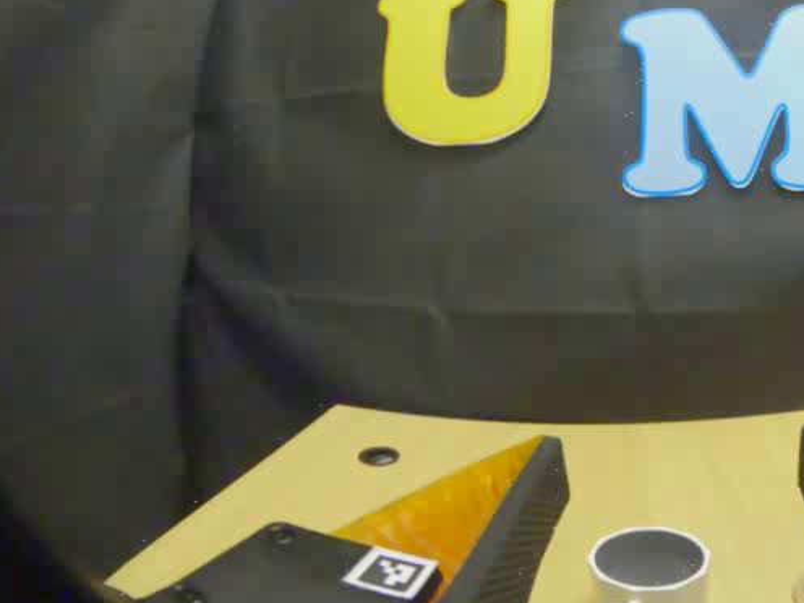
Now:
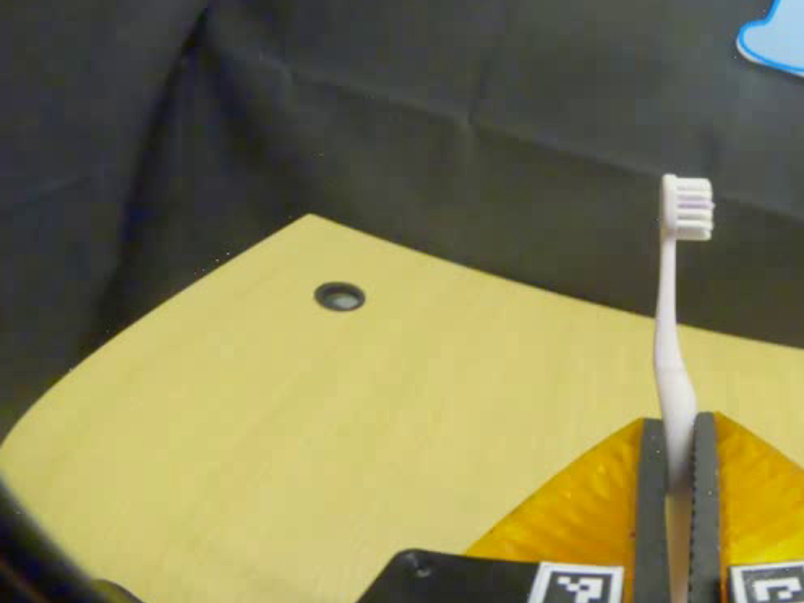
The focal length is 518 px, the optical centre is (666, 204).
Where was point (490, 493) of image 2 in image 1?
hidden
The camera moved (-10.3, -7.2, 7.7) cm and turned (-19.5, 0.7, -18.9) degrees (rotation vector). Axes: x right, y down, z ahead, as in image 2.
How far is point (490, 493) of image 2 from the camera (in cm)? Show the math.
Match in image 1: hidden, so can't triangulate
Depth ≈ 32.1 cm
